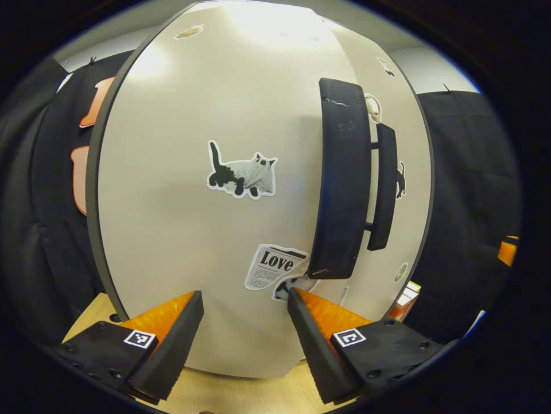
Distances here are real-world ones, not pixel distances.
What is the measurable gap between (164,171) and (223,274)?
0.11 metres

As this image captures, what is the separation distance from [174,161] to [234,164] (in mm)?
49

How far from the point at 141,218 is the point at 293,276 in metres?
0.15

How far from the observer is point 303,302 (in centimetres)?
12.5

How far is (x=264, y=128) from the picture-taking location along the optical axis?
13.3cm

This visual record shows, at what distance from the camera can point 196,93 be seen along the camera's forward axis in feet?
0.39

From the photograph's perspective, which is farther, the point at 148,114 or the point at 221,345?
the point at 221,345

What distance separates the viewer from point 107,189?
11.7 cm

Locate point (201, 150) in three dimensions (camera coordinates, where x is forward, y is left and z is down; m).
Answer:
(0.129, 0.057, -0.050)

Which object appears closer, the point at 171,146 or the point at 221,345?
the point at 171,146

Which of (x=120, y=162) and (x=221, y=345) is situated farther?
(x=221, y=345)

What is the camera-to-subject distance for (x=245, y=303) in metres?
0.16

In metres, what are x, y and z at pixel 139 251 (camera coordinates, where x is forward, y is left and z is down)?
(0.133, 0.126, 0.048)

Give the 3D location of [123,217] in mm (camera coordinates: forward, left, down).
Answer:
(125, 137, 10)

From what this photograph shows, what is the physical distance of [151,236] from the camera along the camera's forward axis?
0.437 feet

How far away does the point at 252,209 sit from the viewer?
0.14 metres

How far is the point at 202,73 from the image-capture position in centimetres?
11.5

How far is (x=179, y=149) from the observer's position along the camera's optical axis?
4.94 inches

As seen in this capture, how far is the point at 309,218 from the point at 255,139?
85mm

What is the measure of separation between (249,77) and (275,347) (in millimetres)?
351

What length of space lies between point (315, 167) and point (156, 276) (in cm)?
18.7
